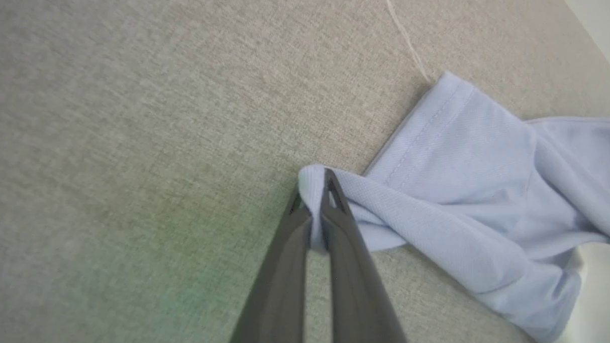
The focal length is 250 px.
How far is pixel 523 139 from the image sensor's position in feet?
0.432

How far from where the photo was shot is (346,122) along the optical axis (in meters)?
0.117

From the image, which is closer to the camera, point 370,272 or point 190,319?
point 370,272

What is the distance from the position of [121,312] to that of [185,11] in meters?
0.118

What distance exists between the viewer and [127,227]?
9.0cm

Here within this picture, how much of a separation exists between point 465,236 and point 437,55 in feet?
0.334

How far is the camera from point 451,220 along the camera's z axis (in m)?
0.113

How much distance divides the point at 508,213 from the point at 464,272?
4.5 centimetres

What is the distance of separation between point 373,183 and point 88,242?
11.1cm

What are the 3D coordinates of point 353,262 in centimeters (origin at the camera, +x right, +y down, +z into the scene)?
(1.3, 2.4, 6.6)

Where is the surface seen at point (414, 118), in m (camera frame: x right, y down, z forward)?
(0.056, -0.027, 0.124)

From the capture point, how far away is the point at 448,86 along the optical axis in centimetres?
12.6

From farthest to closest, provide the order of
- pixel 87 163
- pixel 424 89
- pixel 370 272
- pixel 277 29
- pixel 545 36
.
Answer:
pixel 545 36, pixel 424 89, pixel 277 29, pixel 87 163, pixel 370 272

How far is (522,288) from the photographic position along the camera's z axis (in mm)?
129

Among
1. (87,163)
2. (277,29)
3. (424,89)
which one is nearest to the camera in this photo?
(87,163)

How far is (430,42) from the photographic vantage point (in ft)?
0.452

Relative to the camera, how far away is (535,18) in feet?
0.607

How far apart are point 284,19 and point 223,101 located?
0.048 m

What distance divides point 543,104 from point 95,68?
26.7 centimetres

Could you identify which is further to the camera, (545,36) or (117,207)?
(545,36)

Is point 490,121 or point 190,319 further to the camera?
point 490,121

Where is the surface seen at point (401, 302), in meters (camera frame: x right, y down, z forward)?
(0.049, 0.066, 0.125)

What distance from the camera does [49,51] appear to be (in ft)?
0.261
